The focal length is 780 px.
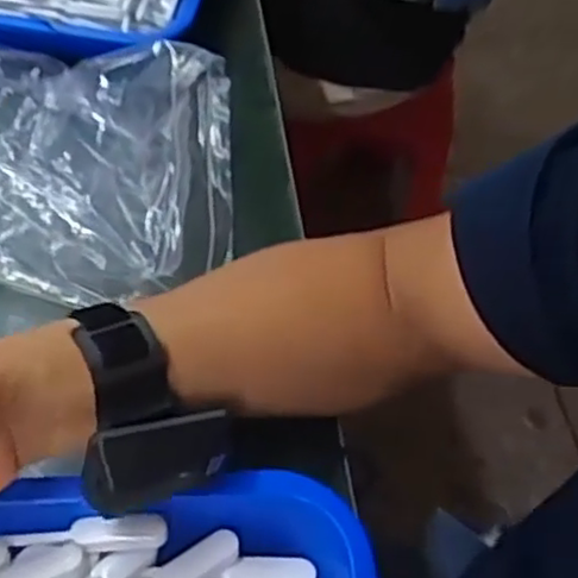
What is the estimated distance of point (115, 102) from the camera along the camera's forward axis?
1.742 ft

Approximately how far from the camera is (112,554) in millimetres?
370

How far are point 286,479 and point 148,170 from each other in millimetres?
250

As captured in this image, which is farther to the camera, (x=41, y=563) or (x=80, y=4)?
(x=80, y=4)

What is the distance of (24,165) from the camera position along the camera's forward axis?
0.527 meters

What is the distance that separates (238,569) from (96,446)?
10.0 cm

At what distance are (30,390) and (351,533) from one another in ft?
0.523

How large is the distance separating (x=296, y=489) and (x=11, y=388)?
5.69 inches

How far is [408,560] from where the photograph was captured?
1.237 meters

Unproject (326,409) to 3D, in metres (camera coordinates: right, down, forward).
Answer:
(0.018, 0.063, 0.430)

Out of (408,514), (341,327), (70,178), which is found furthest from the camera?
(408,514)

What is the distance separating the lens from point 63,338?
0.353m

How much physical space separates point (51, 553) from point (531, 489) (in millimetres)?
1014

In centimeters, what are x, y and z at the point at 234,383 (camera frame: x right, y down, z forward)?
(-2.8, 4.6, 39.2)

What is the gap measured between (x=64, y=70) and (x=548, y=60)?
148.6cm

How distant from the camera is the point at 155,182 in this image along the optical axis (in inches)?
21.02

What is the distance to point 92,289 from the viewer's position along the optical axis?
0.478m

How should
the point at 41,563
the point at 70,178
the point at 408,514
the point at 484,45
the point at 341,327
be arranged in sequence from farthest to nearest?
the point at 484,45 → the point at 408,514 → the point at 70,178 → the point at 341,327 → the point at 41,563

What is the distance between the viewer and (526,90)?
1.736 m

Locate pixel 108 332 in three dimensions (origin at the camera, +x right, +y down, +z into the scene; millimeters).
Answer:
(-83, 20, 355)

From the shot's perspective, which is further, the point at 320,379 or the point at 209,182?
the point at 209,182

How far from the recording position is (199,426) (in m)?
0.362

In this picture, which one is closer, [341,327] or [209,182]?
[341,327]
